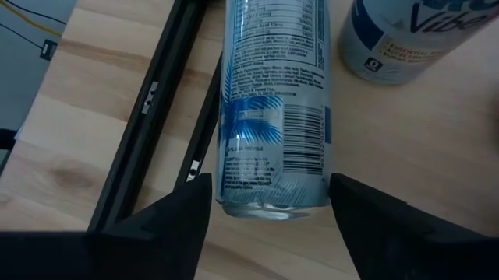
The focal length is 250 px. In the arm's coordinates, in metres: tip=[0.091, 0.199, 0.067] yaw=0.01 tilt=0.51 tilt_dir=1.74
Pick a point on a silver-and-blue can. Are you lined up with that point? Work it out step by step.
Silver-and-blue can: at (273, 117)
Spot straight below the gripper: (274, 186)
Offset right in the picture ≈ 0.000 m
Offset up in the picture ≈ 0.028 m
Picture right, in the arm's axes = (cos(yaw), sin(yaw)) = (cos(0.01), sin(0.01)) = (1.000, 0.010)
Picture up, in the arm's axes = (-sin(yaw), cos(yaw)) = (-0.010, 1.000)
Move = offset right × picture right + offset up × picture up = 0.000 × (1.000, 0.010) + 0.028 × (-0.010, 1.000) = (0.000, 0.028) m
Goal = tip + move = (0.091, 0.199) + (0.000, 0.028) = (0.091, 0.227) m
Distance to move = √(0.000² + 0.028²) = 0.028 m
Lined up (within 0.02 m)? 0.028 ≥ 0.02, so no
